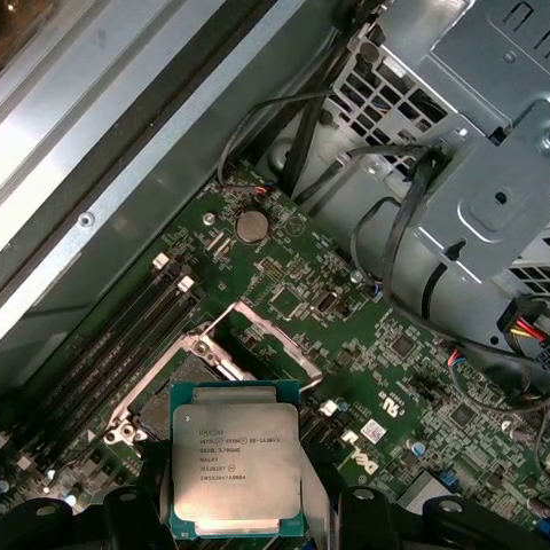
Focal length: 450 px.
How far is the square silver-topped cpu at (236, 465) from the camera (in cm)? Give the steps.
Physical size: about 3.7 cm
Edges: (236, 405), (236, 521)
Size in pixels = 521 - 405 = 116 px
Depth = focal length * physical size / size in pixels = 450 * 3.7 / 116 = 14.4 cm
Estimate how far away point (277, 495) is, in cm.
14.4
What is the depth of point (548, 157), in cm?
20.6
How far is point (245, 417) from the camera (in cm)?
14.8
